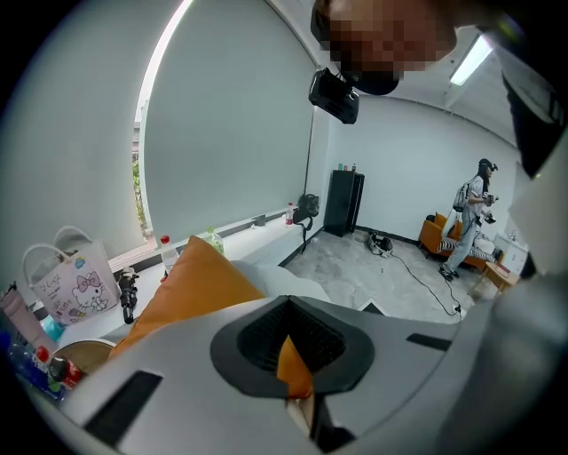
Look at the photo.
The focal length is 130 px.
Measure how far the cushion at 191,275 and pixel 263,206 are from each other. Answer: roughly 0.89 metres
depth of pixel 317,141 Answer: roughly 1.53 metres
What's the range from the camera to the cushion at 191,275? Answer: roughly 0.25 metres
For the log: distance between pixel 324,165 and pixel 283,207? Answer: roughly 0.80 metres
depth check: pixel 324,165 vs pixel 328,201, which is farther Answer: pixel 328,201
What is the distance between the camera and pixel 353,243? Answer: roughly 1.85 metres
